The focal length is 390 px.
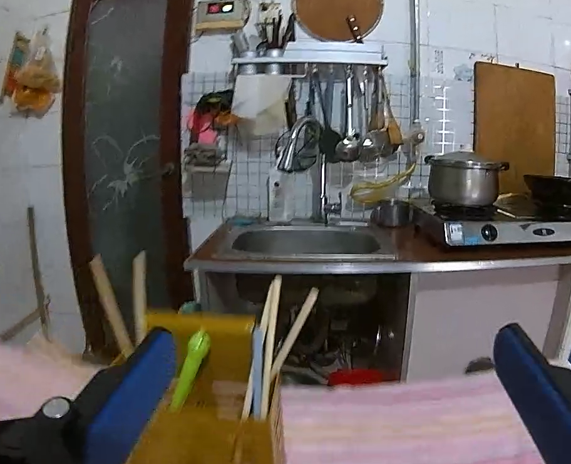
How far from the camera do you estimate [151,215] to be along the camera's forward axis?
64.54 inches

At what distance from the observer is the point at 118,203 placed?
1.64m

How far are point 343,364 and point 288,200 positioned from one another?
2.216ft

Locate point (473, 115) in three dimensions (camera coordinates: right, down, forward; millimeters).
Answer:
(788, -493, 1441)

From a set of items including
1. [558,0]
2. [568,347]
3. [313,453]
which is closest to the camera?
[313,453]

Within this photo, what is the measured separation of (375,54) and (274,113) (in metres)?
0.47

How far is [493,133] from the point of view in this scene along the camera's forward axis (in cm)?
142.8

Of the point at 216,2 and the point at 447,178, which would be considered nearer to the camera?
the point at 447,178

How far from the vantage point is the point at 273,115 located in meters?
1.37

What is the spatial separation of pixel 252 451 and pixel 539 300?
1.20 meters

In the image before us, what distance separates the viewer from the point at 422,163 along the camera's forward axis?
1475mm

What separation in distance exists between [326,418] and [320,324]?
0.96 m

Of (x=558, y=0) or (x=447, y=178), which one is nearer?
(x=447, y=178)

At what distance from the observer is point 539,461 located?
0.922 feet

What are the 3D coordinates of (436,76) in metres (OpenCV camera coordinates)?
(0.610, -0.642, 1.414)

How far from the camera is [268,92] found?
4.396 feet

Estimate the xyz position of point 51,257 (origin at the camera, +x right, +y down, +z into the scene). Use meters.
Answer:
(-1.203, 0.138, 1.706)

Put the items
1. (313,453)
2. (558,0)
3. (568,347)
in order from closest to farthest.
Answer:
(313,453) < (568,347) < (558,0)

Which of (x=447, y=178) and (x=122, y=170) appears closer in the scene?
(x=447, y=178)

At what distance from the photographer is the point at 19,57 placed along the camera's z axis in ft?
4.50

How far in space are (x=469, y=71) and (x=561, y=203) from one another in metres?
0.69

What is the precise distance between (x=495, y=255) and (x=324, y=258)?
50.7 centimetres

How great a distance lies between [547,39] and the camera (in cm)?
133.1
